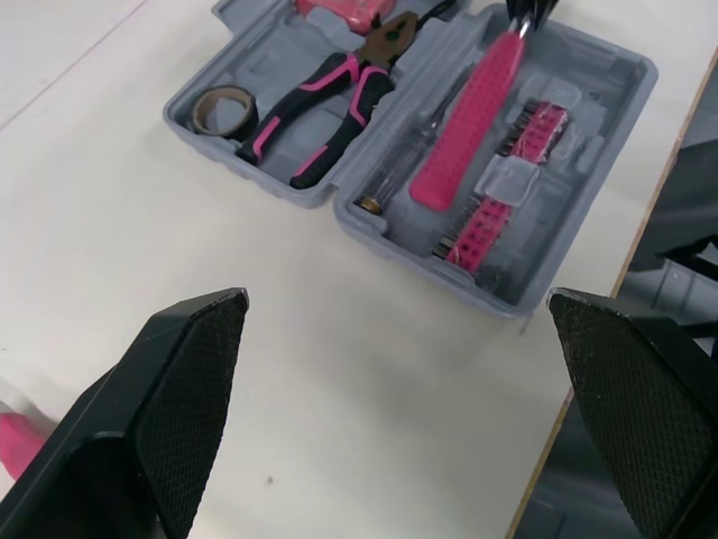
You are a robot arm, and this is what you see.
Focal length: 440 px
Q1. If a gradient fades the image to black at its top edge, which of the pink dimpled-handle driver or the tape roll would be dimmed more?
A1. The tape roll.

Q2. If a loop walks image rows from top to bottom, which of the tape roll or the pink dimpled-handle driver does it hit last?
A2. The pink dimpled-handle driver.

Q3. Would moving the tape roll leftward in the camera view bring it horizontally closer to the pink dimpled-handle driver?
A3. No.

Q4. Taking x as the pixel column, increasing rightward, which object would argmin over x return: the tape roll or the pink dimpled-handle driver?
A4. The tape roll.

